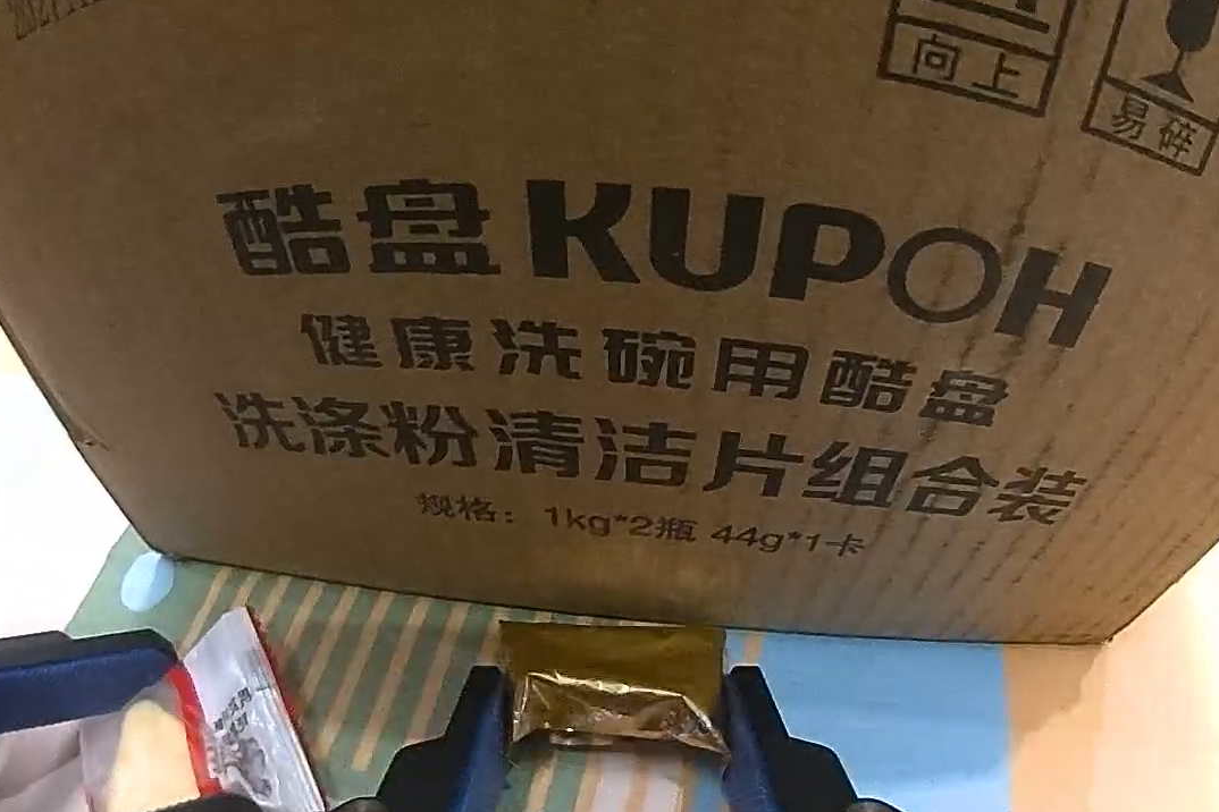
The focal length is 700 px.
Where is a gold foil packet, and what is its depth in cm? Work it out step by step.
Position in the image: (588, 686)
Opposite edges: (612, 741), (616, 626)
Size in the image = sqrt((616 - 612)**2 + (741 - 626)**2) = 115 px
Actual size ~ 2.1 cm
Depth = focal length * actual size / size in the image = 700 * 2.1 / 115 = 12.8 cm
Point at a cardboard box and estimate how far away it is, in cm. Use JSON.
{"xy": [852, 174], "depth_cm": 5.9}
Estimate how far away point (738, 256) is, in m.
0.07
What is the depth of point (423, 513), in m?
0.11
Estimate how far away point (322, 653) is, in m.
0.13
